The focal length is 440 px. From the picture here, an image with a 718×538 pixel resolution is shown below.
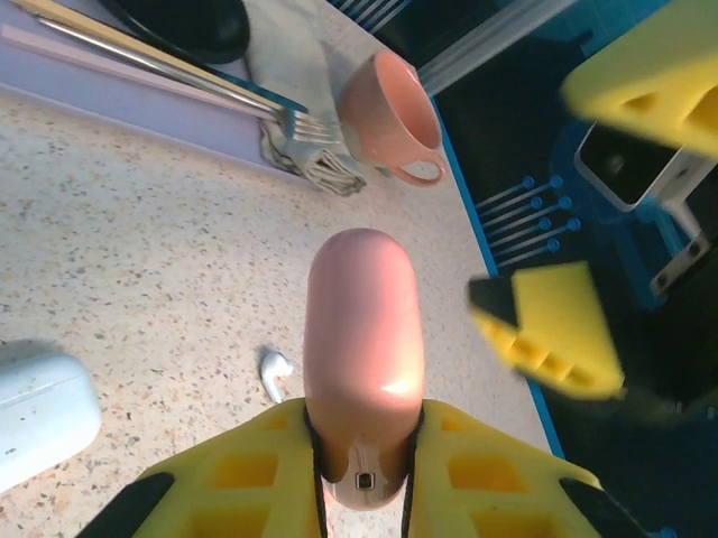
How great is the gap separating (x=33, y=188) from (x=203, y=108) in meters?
0.141

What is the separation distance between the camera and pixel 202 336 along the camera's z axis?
260 mm

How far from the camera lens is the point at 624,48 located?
10.0 cm

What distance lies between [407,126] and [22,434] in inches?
17.53

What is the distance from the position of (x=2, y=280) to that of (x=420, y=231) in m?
0.422

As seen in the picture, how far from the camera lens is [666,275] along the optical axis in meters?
0.181

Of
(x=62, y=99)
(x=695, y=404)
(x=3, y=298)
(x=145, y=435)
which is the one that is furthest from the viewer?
(x=62, y=99)

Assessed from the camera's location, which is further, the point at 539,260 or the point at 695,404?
the point at 539,260

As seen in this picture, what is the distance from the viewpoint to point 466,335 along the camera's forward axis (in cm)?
53.1

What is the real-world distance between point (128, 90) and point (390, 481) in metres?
0.293

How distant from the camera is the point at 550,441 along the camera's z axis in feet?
2.126

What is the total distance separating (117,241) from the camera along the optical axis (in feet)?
0.790

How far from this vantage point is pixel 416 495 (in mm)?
60

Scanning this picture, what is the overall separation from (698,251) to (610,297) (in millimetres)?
35

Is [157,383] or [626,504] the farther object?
[626,504]

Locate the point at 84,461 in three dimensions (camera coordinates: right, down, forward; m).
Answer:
(-0.122, 0.086, 0.193)

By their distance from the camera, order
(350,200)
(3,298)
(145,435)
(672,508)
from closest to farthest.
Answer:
1. (3,298)
2. (145,435)
3. (350,200)
4. (672,508)

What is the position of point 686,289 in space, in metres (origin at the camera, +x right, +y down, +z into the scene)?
(0.124, 0.008, 0.163)

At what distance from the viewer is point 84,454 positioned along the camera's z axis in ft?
0.635

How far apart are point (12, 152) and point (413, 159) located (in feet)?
1.123

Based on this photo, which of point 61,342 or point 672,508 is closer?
point 61,342

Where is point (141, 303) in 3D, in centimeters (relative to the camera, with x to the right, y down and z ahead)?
(-11.9, 1.9, 23.9)

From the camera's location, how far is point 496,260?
2.404ft
